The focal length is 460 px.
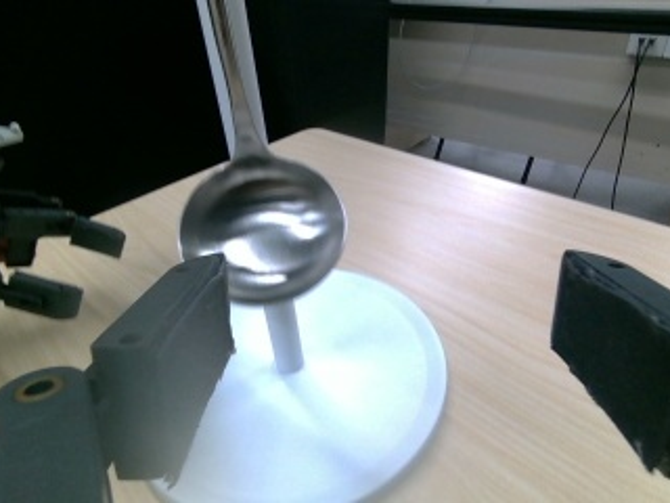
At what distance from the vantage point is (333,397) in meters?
0.283

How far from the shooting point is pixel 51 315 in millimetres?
295

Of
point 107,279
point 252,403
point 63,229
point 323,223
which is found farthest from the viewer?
point 107,279

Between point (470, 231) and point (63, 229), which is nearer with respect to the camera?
point (63, 229)

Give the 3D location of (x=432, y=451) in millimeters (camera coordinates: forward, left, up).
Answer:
(258, -56, -115)

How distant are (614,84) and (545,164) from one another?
2.571 ft

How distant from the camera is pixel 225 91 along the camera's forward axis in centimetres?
20.7

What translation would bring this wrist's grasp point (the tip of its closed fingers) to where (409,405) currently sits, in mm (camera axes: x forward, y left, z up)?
(159, -32, -86)

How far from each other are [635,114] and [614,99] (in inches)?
2.74

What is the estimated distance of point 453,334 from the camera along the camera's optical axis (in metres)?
0.335

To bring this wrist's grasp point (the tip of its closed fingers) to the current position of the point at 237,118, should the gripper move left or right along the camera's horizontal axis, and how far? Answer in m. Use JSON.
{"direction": "left", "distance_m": 0.058}

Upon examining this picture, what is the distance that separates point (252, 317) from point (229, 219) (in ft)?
0.512

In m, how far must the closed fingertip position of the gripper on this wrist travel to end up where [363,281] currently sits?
0.263

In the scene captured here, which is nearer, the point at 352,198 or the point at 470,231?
the point at 470,231

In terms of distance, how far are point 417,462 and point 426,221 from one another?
0.886 ft

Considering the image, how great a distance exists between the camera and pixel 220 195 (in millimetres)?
215

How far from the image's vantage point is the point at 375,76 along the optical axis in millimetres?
1374

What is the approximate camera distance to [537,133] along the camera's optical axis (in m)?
1.459

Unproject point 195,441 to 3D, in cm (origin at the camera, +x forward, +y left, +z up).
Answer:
(26.8, 8.1, -11.1)

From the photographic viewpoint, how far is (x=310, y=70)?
1.185 m

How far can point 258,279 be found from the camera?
20.7cm

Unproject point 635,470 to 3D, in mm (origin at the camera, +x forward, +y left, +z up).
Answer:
(238, -162, -118)

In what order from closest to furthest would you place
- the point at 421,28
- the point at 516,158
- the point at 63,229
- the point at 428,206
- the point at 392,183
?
1. the point at 63,229
2. the point at 428,206
3. the point at 392,183
4. the point at 421,28
5. the point at 516,158

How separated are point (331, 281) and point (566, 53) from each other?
1288mm

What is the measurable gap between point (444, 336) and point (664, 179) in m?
1.308

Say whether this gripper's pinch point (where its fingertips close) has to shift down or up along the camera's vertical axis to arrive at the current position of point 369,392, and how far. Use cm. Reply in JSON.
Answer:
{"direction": "down", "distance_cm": 8.1}

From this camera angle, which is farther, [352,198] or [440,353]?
[352,198]
